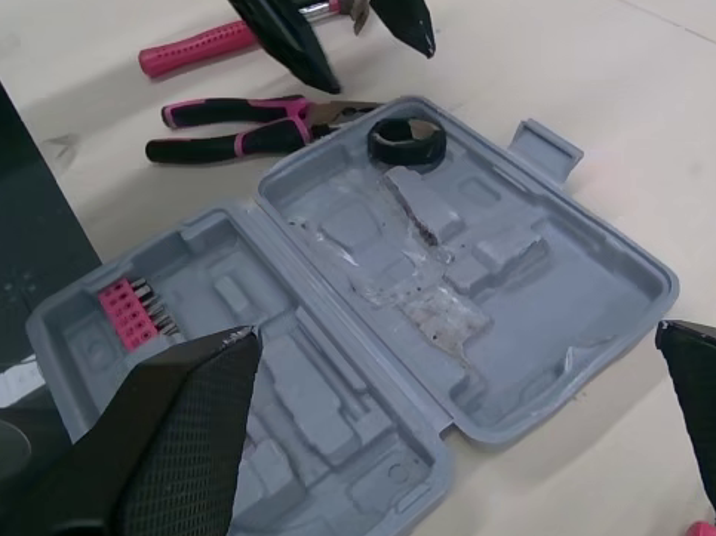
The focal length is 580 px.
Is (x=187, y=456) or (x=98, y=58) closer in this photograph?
(x=187, y=456)

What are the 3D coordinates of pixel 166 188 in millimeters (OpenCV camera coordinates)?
(-116, -48, 369)

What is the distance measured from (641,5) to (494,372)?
1.034 ft

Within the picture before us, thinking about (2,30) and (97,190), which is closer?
(97,190)

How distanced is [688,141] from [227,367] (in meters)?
0.316

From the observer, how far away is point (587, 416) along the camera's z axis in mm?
231

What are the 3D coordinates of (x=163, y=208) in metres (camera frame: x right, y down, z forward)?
(-0.114, -0.035, 0.358)

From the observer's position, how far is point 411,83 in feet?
1.276

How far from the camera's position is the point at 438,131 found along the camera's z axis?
1.084 feet

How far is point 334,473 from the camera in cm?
23.0

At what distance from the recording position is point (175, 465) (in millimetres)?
69

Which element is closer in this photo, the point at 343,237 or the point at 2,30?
the point at 343,237

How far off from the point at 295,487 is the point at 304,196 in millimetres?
166

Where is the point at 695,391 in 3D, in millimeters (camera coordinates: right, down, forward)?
(52, 19, 84)

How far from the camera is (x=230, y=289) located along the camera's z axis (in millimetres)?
296

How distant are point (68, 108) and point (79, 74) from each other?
4.2 centimetres

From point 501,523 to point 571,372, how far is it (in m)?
0.065

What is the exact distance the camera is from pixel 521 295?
265 millimetres

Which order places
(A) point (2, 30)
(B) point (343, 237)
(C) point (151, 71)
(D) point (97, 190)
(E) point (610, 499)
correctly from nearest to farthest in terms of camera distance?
(E) point (610, 499) → (B) point (343, 237) → (D) point (97, 190) → (C) point (151, 71) → (A) point (2, 30)

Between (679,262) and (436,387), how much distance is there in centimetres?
13.5

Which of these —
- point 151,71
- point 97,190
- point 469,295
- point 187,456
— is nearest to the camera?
point 187,456

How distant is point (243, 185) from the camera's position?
1.173ft

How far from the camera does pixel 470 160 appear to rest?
32.1 cm
